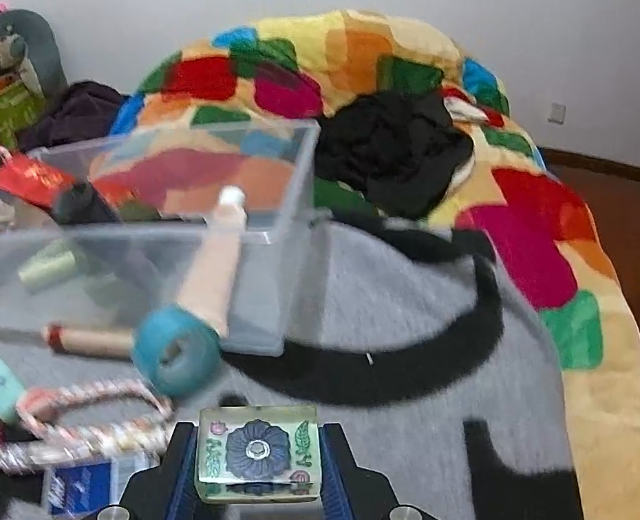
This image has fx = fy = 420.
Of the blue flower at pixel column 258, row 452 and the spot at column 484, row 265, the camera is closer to the blue flower at pixel column 258, row 452.
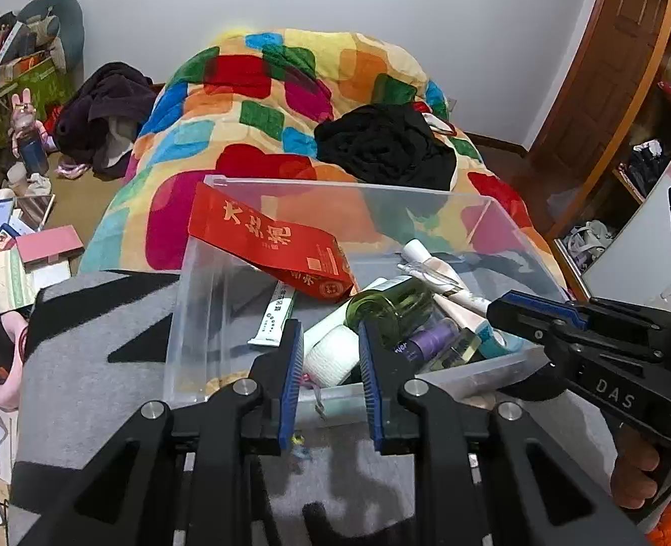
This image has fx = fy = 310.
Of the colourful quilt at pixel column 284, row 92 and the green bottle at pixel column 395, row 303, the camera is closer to the green bottle.
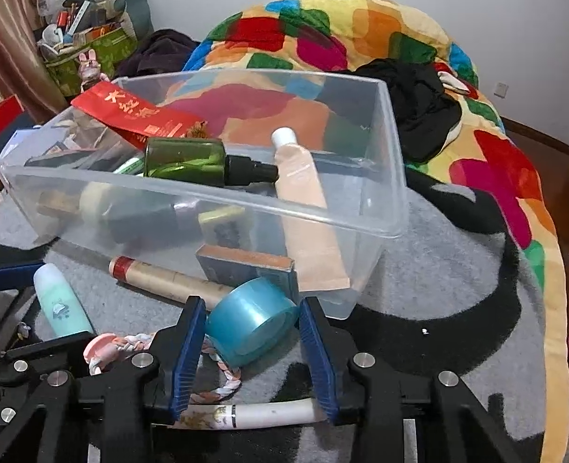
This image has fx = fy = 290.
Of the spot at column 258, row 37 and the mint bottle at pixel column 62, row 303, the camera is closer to the mint bottle at pixel column 62, row 303.
